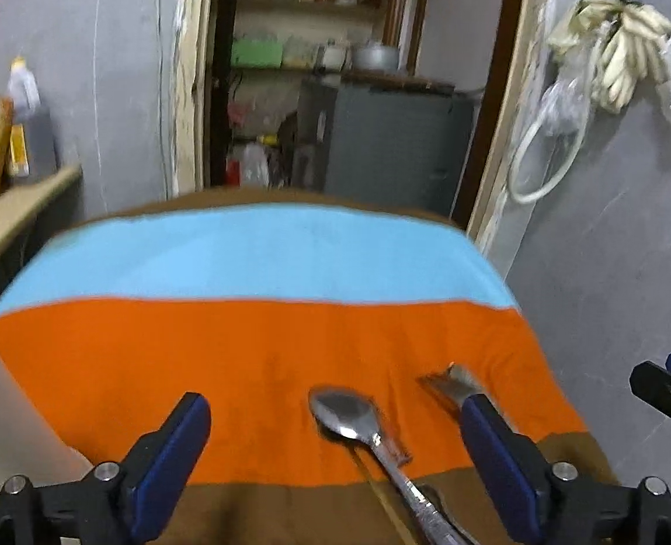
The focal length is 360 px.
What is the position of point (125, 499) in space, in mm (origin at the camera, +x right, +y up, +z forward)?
(-47, -49, 57)

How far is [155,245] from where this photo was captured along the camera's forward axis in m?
0.323

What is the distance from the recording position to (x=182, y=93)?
0.566m

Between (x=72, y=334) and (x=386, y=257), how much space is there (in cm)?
30.0

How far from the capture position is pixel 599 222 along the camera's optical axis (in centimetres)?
61.8

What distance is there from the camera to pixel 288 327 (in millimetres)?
267

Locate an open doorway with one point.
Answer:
[342,69]

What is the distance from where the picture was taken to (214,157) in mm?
1343

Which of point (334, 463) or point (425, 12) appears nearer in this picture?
point (334, 463)

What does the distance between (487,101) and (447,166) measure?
0.395 metres

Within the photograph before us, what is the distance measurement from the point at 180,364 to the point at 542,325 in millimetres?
863

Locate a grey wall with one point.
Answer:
[663, 221]

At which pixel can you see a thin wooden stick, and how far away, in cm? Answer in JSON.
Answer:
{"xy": [406, 530], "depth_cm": 14.9}

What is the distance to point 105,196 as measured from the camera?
0.625 metres

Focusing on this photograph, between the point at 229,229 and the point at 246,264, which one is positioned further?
the point at 229,229

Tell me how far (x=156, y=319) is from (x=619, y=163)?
0.825 metres

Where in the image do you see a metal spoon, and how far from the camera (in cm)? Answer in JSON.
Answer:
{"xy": [389, 472], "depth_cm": 17.6}

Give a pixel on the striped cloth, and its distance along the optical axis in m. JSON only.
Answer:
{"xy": [254, 343], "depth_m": 0.247}

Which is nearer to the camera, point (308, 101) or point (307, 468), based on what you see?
point (307, 468)

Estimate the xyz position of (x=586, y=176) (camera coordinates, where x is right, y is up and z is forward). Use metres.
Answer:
(0.559, 0.228, 0.644)

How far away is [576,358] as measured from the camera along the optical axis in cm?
68.0

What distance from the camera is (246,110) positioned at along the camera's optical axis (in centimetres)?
168.1
